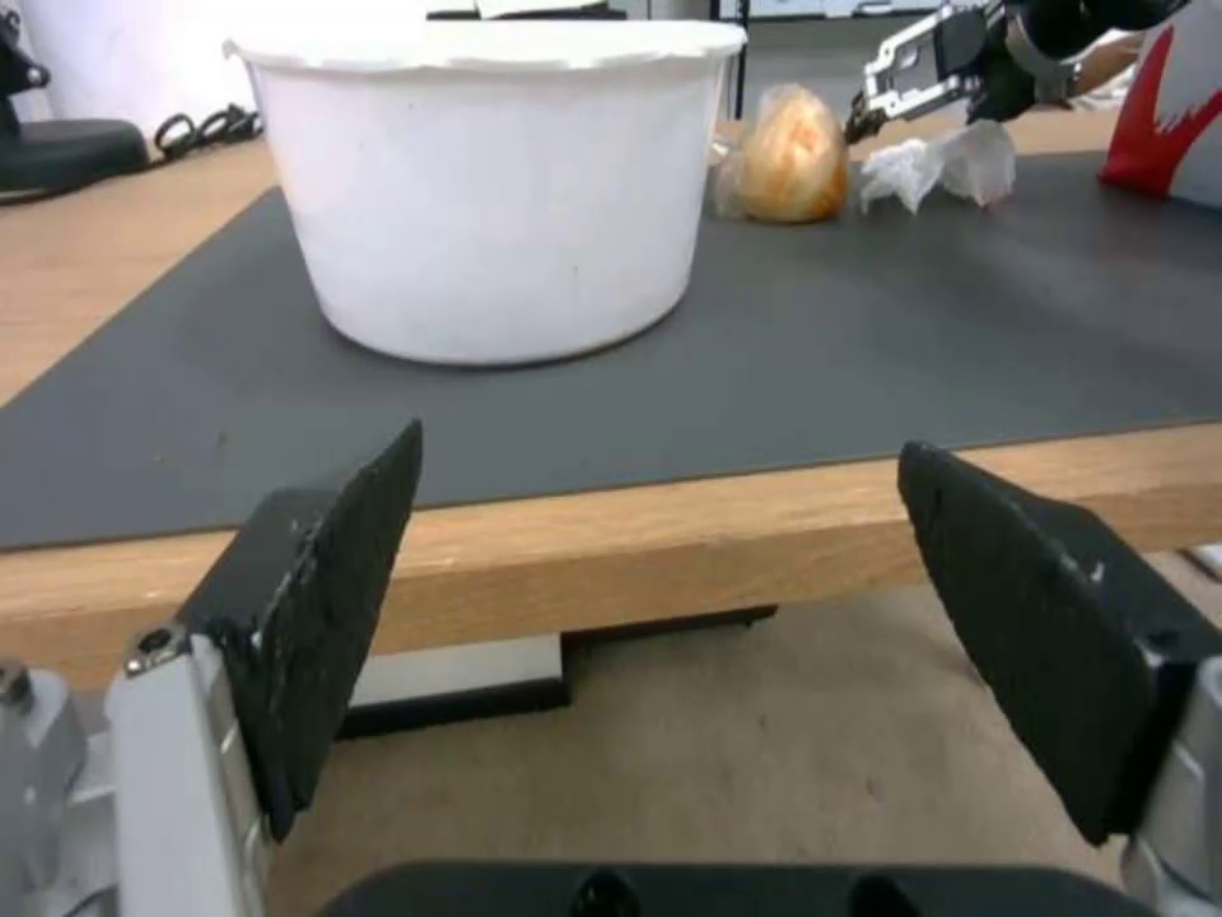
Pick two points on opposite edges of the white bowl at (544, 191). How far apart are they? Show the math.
True size ~ 17.1 cm
Opposite edges: (286, 195), (702, 190)
Size in pixels = sqrt((702 - 286)**2 + (195 - 190)**2) = 416 px
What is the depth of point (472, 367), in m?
0.256
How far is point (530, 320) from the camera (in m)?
0.241
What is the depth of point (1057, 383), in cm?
24.3
